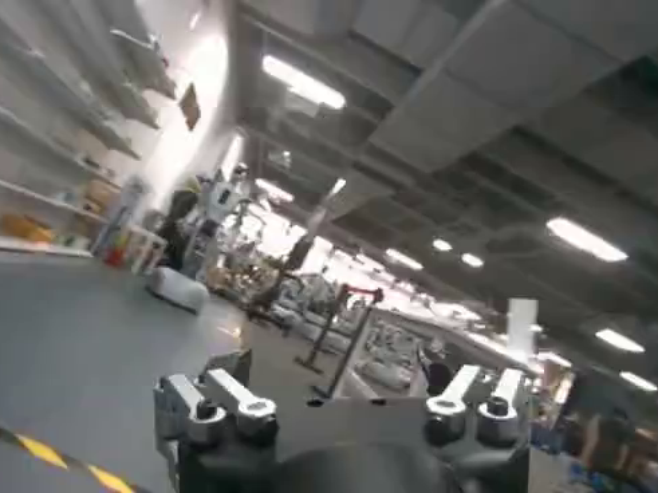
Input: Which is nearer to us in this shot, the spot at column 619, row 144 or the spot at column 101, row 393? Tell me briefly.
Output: Pretty sure it's the spot at column 101, row 393.
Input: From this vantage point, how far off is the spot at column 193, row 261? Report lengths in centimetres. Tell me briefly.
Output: Roughly 501 centimetres.
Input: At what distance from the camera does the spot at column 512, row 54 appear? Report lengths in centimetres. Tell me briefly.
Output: It's 359 centimetres away.
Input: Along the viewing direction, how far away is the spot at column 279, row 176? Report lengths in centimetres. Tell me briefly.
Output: Estimated at 802 centimetres.
